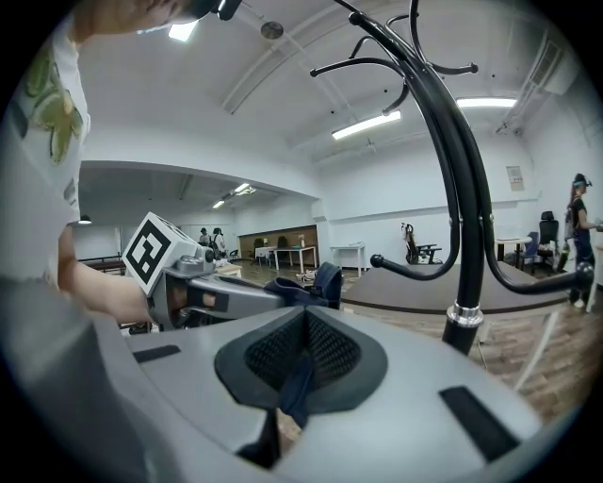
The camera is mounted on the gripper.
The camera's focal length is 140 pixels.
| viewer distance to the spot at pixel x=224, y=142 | 2.0m |
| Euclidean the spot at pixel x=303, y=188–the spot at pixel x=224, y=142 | 2.1m |
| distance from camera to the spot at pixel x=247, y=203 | 5.8m |
